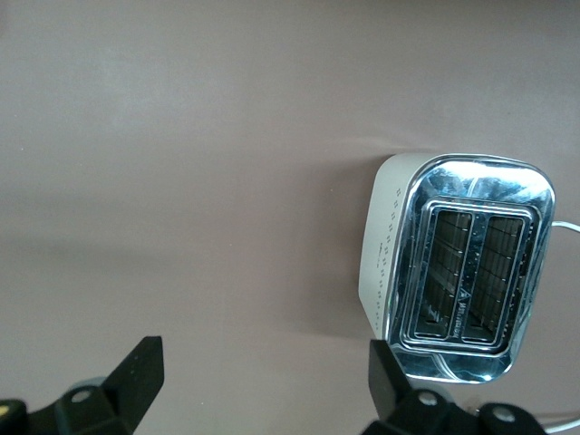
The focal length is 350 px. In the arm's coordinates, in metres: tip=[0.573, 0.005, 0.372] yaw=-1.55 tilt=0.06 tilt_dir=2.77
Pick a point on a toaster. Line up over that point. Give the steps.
Toaster: pixel (459, 222)
Spot straight below the gripper: (288, 217)
Gap right in the image ≈ 0.181 m
Gap up in the image ≈ 0.020 m
Image right, in the arm's axes = (cos(yaw), sin(yaw)) = (cos(-1.55), sin(-1.55)) = (0.021, -1.000)
Image up, in the arm's axes = (-sin(yaw), cos(yaw)) = (1.000, 0.021)
Move = gap right × image right + gap up × image up = 0.181 × (0.021, -1.000) + 0.020 × (1.000, 0.021) = (0.024, -0.181) m
Goal = tip + move = (0.573, 0.005) + (0.024, -0.181) = (0.597, -0.176) m
Length of the move = √(0.024² + (-0.181)²) = 0.183 m
Lined up before the move (within 0.02 m)? 0.183 ≥ 0.02, so no
